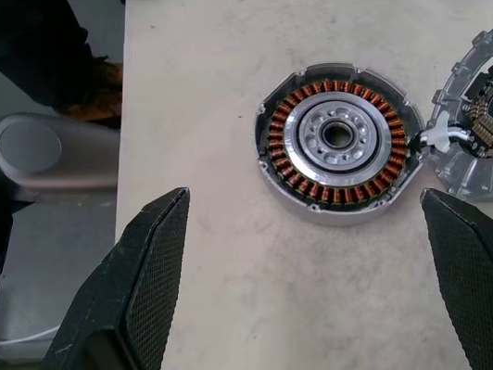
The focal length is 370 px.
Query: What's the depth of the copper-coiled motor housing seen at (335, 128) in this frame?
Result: 8.0 inches
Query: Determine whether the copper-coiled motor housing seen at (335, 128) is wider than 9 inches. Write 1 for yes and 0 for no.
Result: 0
